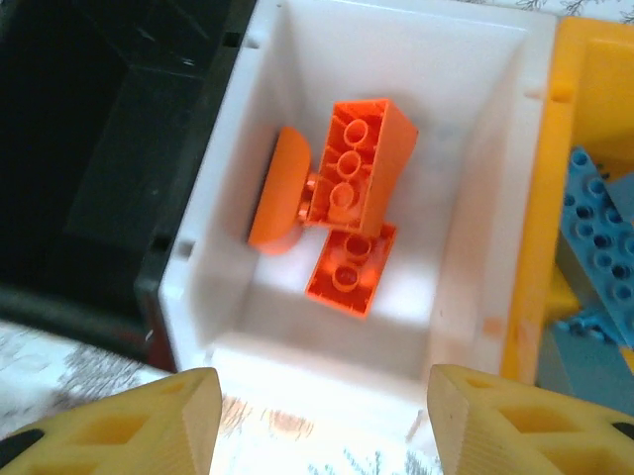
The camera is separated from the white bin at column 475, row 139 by 0.195 metres.
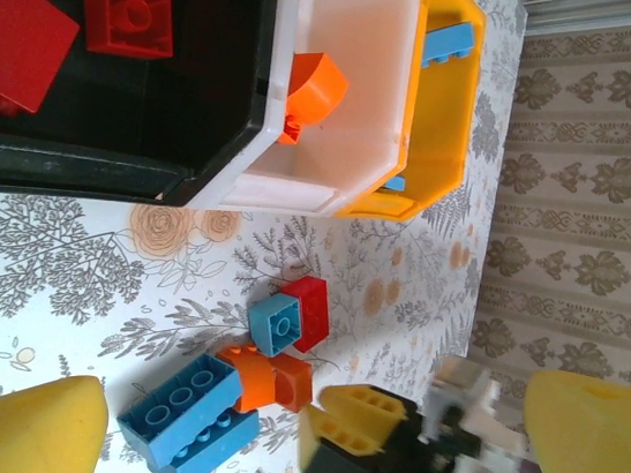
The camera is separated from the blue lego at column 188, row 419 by 0.245 metres.
